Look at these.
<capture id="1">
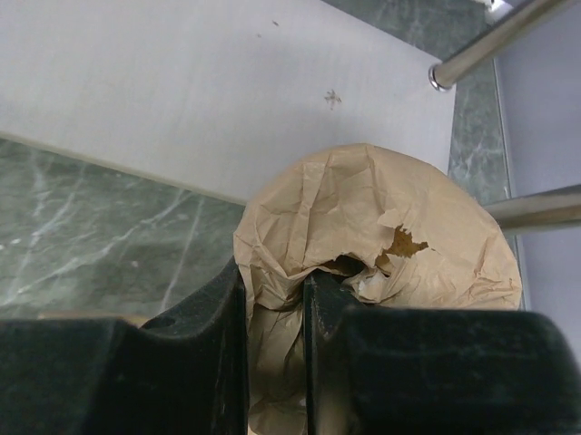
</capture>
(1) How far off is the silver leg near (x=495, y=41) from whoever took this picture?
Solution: 29.1 cm
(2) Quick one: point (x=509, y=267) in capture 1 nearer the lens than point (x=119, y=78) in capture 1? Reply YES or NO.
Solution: YES
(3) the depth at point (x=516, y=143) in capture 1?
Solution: 51.1 cm
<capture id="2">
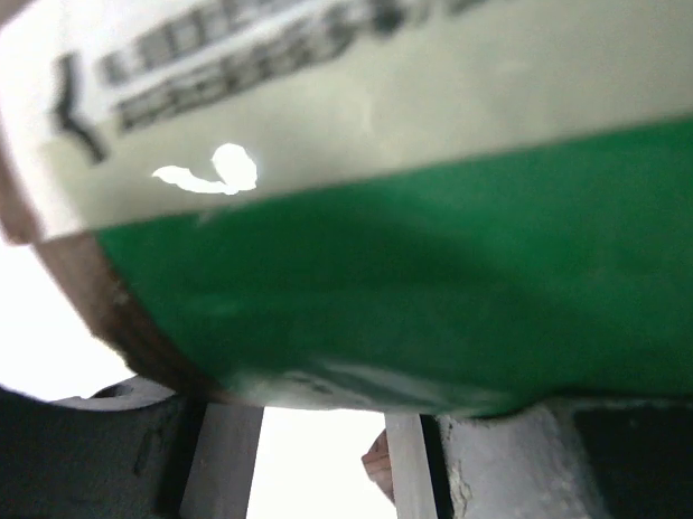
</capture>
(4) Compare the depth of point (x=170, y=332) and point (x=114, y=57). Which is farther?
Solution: point (x=170, y=332)
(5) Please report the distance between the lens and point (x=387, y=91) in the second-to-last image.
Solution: 32.9 cm
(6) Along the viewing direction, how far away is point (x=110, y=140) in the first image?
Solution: 23.8 cm
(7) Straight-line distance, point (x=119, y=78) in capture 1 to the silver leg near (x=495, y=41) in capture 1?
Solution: 29.5 cm
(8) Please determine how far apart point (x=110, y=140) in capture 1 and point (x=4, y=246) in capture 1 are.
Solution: 11.9 cm
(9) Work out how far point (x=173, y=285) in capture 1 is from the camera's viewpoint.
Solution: 29.8 cm
